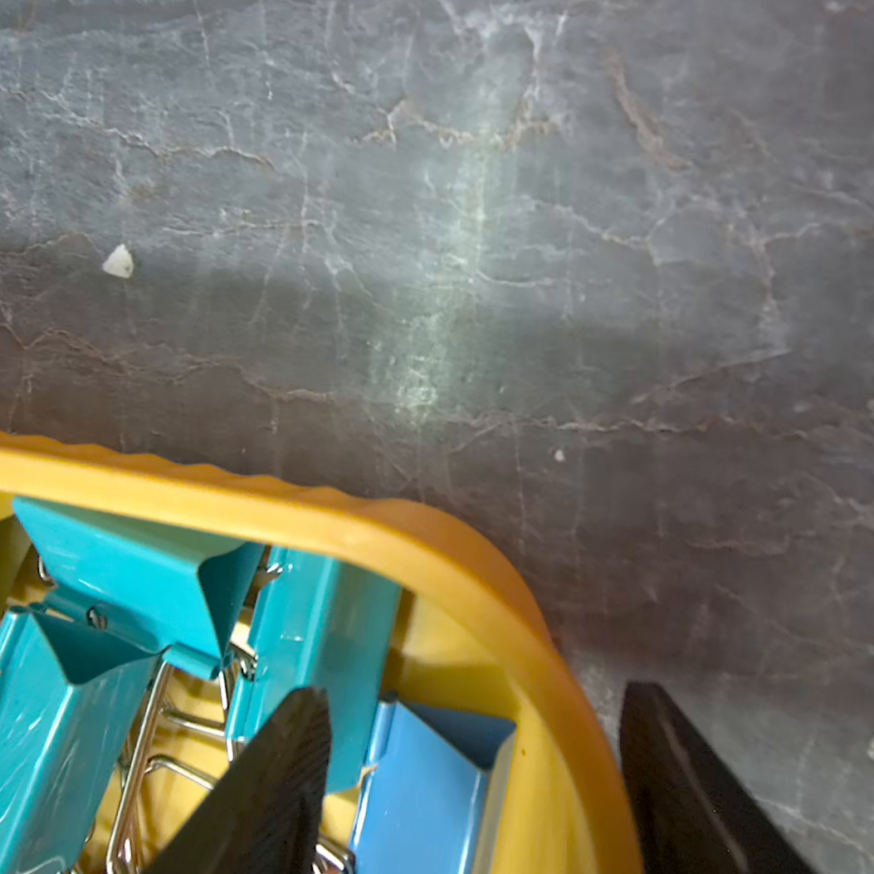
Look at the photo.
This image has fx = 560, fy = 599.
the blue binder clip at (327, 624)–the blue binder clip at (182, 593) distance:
3.4 centimetres.
